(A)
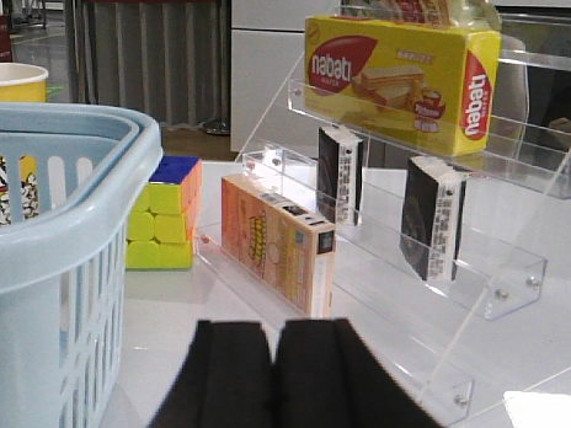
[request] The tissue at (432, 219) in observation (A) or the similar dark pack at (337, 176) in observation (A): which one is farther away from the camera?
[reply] similar dark pack
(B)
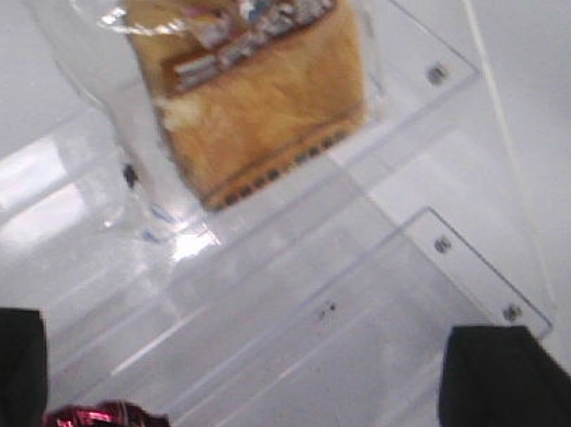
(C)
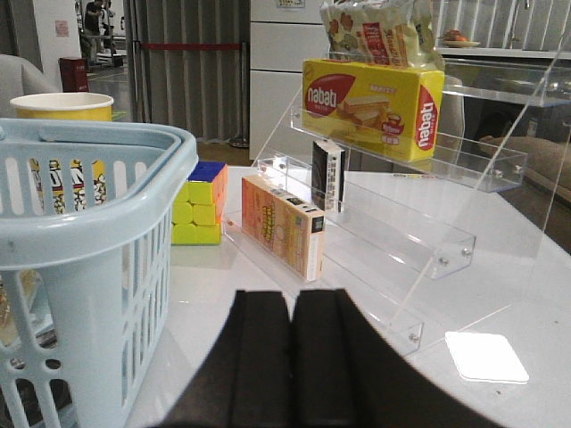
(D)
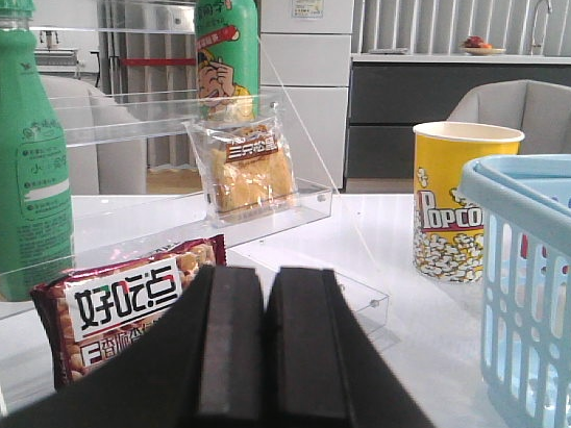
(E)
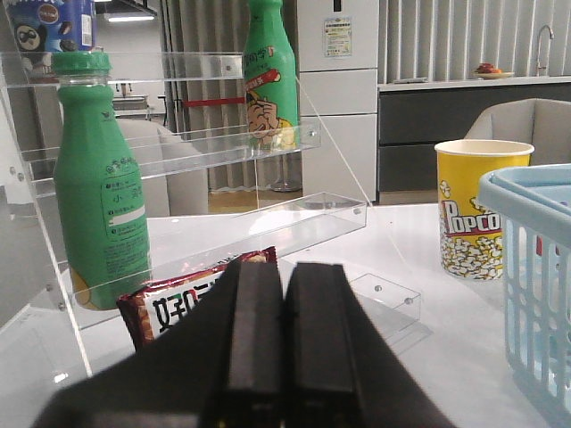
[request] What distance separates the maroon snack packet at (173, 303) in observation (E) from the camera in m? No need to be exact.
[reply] 0.34
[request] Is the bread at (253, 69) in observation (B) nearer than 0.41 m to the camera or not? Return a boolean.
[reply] true
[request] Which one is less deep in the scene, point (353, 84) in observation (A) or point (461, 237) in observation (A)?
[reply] point (461, 237) in observation (A)
